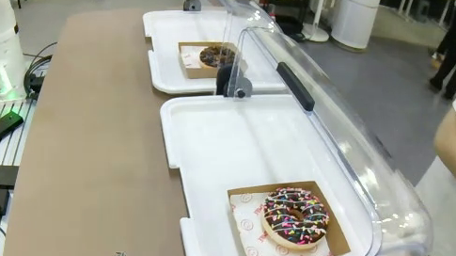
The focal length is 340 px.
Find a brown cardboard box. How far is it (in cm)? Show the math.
Position in the image: (265, 255)
Edges: (237, 233), (335, 215)
Size in pixels = √((335 − 237)² + (233 − 215)²) = 100 px
Actual size ≈ 14.0 cm
Distance from the camera = focal length × actual size / size in pixels = 340 × 14.0 / 100 = 47.6 cm
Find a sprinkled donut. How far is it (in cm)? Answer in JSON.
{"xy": [294, 216], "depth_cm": 44.0}
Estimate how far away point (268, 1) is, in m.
2.825
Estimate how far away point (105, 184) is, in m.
0.514
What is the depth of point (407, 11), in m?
4.542
